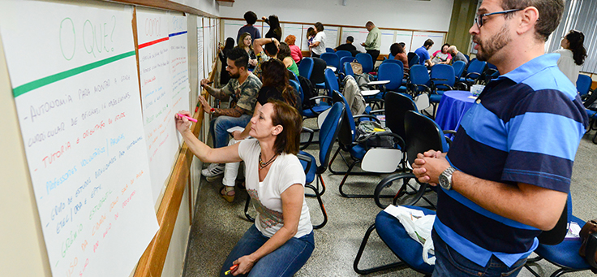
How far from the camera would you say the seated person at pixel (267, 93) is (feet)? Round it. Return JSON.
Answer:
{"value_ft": 9}
